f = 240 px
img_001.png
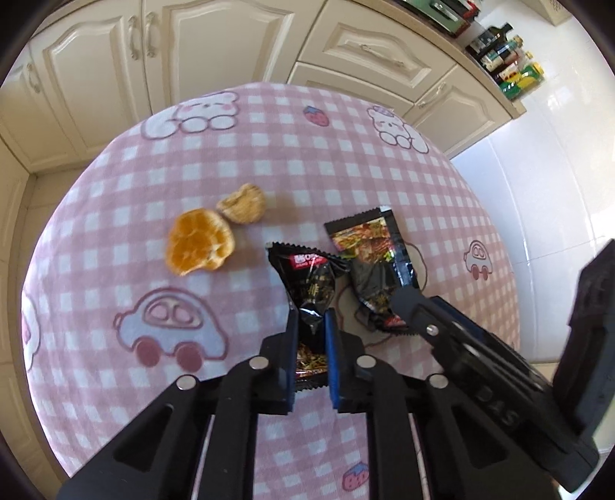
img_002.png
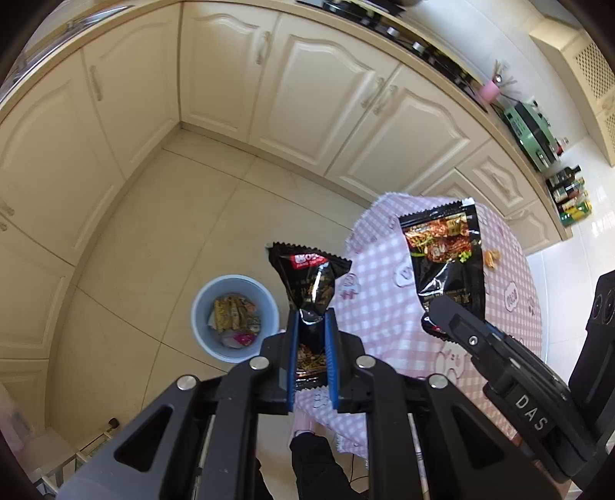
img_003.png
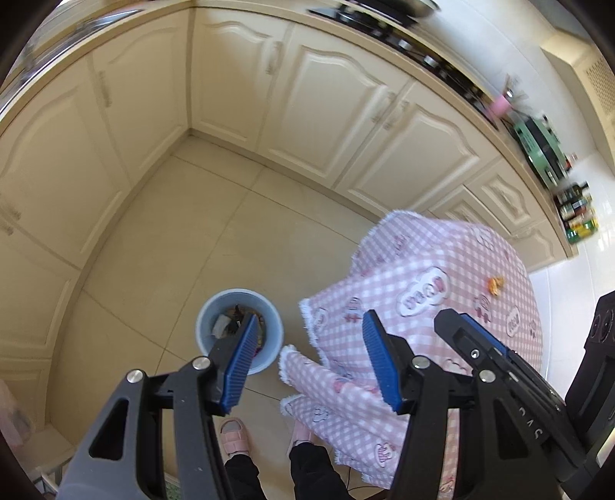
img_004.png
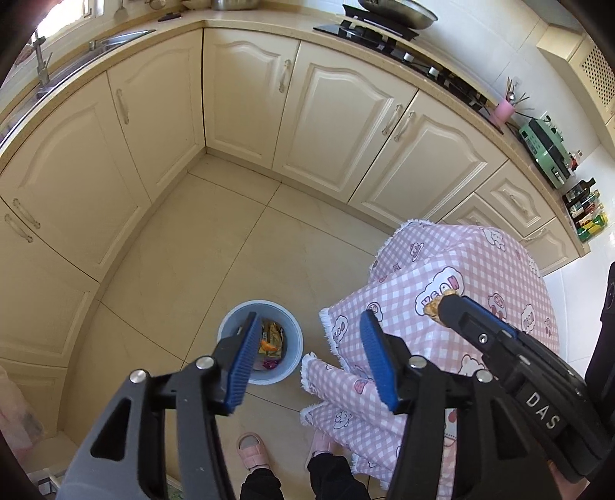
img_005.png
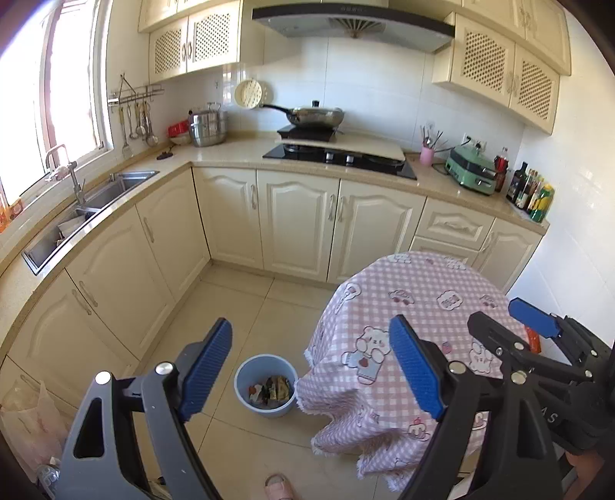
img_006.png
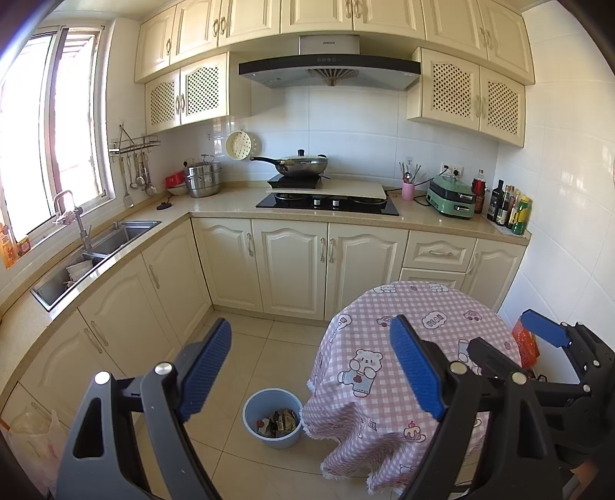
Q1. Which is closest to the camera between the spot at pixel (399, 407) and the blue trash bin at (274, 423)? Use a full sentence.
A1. Between the spot at pixel (399, 407) and the blue trash bin at (274, 423), the lens is nearest to the spot at pixel (399, 407).

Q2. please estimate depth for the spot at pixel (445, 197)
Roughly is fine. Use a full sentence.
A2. The range from the camera to the spot at pixel (445, 197) is 112 cm.

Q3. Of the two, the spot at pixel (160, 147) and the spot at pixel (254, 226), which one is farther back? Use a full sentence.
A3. Comparing the spot at pixel (254, 226) and the spot at pixel (160, 147), the more distant object is the spot at pixel (160, 147).

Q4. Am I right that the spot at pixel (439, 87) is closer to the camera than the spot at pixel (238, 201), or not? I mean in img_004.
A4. yes

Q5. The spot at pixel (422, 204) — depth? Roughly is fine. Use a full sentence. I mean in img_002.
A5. The estimated depth of the spot at pixel (422, 204) from the camera is 49 cm.

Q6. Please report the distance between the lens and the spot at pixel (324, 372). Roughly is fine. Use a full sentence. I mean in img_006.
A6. The depth of the spot at pixel (324, 372) is 64 cm.

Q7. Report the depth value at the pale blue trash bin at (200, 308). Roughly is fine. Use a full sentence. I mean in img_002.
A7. The pale blue trash bin at (200, 308) has a depth from the camera of 62 cm.

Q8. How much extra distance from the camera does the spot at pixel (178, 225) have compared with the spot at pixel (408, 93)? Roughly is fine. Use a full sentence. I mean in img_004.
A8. Behind the spot at pixel (408, 93), at a greater camera distance, sits the spot at pixel (178, 225), by 40 cm.

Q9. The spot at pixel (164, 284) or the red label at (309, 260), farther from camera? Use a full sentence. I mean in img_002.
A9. Between the spot at pixel (164, 284) and the red label at (309, 260), the more distant from the lens is the spot at pixel (164, 284).

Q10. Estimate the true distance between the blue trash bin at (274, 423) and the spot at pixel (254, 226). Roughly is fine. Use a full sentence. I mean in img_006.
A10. The blue trash bin at (274, 423) and the spot at pixel (254, 226) sit about 100 cm from each other.

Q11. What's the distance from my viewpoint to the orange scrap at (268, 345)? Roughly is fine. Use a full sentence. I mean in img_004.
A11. Seen from the camera, the orange scrap at (268, 345) lies at a depth of 75 cm.

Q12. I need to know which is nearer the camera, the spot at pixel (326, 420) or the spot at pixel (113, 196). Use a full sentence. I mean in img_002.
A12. Between the spot at pixel (326, 420) and the spot at pixel (113, 196), the lens is nearest to the spot at pixel (326, 420).

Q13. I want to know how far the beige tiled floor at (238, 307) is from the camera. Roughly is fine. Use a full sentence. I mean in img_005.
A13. The z-distance from the camera to the beige tiled floor at (238, 307) is 136 cm.

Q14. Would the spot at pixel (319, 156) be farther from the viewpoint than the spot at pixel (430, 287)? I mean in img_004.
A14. yes

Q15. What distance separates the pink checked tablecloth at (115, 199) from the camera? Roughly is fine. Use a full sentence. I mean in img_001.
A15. Seen from the camera, the pink checked tablecloth at (115, 199) lies at a depth of 11 cm.

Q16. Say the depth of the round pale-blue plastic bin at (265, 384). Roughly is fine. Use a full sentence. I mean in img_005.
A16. The camera sees the round pale-blue plastic bin at (265, 384) at a depth of 95 cm.

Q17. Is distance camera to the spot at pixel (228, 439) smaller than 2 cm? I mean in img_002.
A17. no

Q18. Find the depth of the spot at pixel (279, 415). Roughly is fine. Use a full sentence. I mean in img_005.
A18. The estimated depth of the spot at pixel (279, 415) from the camera is 84 cm.

